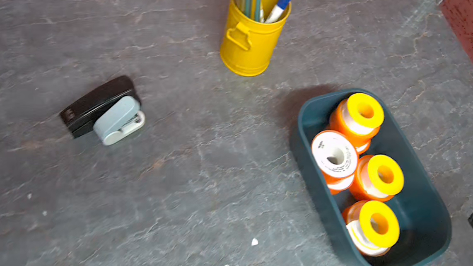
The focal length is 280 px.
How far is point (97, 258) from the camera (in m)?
0.333
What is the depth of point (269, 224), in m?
0.393
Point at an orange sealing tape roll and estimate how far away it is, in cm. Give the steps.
Position in the image: (379, 182)
Opposite edges: (376, 200), (378, 155)
Size in pixels = √((378 - 376)² + (200 - 155)²) = 45 px
Actual size ≈ 6.2 cm
Depth = focal length × actual size / size in pixels = 280 × 6.2 / 45 = 38.6 cm
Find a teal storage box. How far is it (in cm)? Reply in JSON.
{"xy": [417, 206], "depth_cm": 42.0}
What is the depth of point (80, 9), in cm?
47.7
